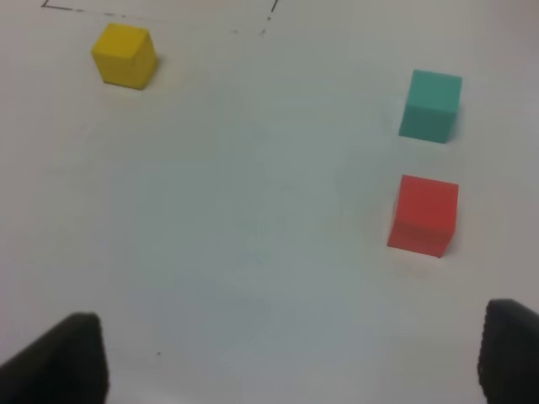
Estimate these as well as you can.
estimated width of the yellow cube @ (x=124, y=55) (millimeters): 62
farther of the teal cube @ (x=429, y=118) and the red block: teal cube
direct distance the yellow cube @ (x=124, y=55)–the teal cube @ (x=429, y=118) (millimeters): 265
the teal cube @ (x=429, y=118) breadth (millimeters): 39
range to the yellow cube @ (x=124, y=55) (millimeters): 446
